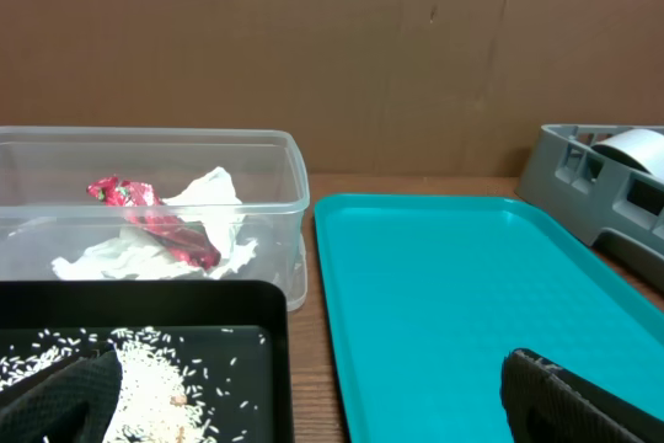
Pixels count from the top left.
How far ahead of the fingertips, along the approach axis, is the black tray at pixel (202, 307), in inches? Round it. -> 7in
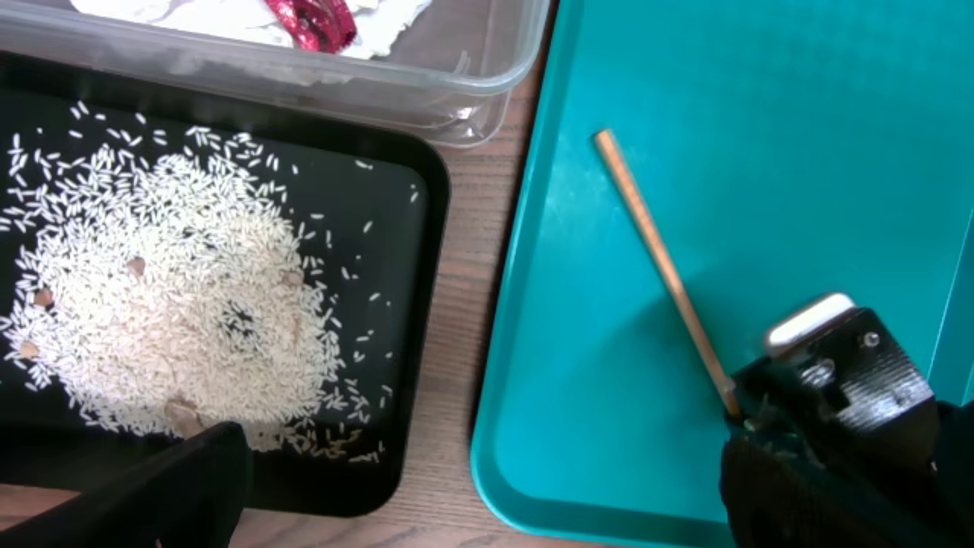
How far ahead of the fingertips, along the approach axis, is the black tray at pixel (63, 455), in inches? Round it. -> 4in
